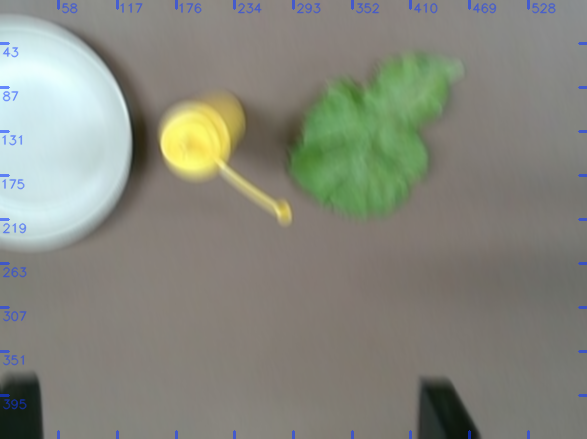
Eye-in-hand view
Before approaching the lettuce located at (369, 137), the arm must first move 9.5 cm right and 3.5 cm up.
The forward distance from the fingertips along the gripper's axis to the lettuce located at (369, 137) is 40.9 cm.
